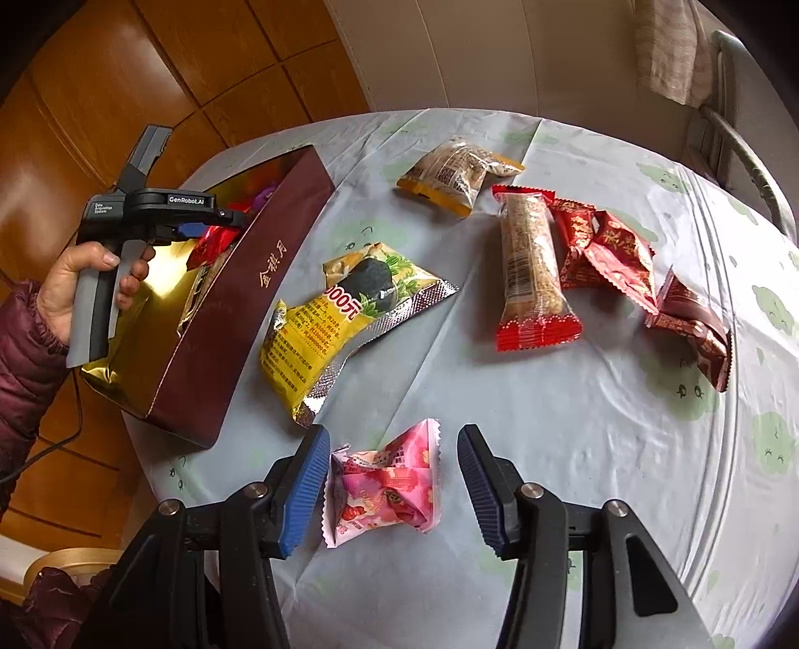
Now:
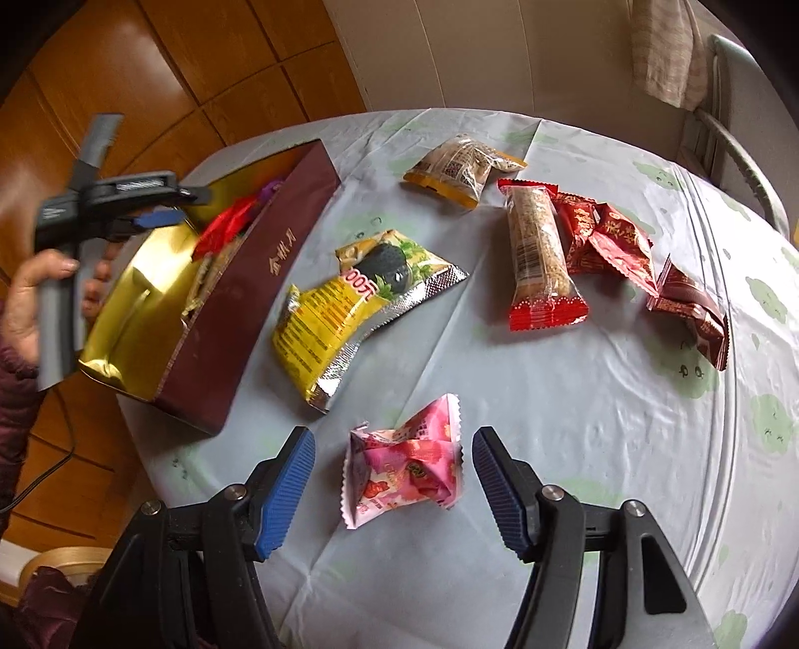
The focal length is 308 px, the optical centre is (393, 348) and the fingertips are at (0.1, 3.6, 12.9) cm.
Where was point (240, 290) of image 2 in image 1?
[232, 303]
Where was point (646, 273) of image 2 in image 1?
[645, 287]
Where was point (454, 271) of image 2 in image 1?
[443, 285]
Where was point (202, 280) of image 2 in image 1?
[197, 290]
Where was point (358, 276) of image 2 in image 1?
[342, 295]
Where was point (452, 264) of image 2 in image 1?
[440, 278]
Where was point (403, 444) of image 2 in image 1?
[379, 471]
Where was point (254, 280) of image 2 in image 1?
[245, 292]
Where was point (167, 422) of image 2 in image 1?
[163, 434]
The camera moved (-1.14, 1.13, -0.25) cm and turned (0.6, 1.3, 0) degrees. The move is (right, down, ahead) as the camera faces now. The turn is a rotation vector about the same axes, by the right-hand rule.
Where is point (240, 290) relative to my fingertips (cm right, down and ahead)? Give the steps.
Same point in image 1: (232, 303)
Lens distortion: too large to triangulate
Estimated depth ≈ 17.3 cm
Right of the camera ≈ -9.5 cm
Down from the camera ≈ -3.6 cm
Offset = (right, down, depth) - fingertips = (-9.5, -3.6, 17.3) - (0.1, 3.6, 12.9) = (-9.6, -7.2, 4.4) cm
Between the fingers? no
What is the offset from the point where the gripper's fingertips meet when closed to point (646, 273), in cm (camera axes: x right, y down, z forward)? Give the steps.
Same point in image 1: (645, 287)
Lens distortion: too large to triangulate
Estimated depth ≈ 12.4 cm
Right of the camera ≈ 14.1 cm
Down from the camera ≈ -4.2 cm
Offset = (right, down, depth) - fingertips = (14.1, -4.2, 12.4) - (0.1, 3.6, 12.9) = (14.0, -7.8, -0.5) cm
Between the fingers? no
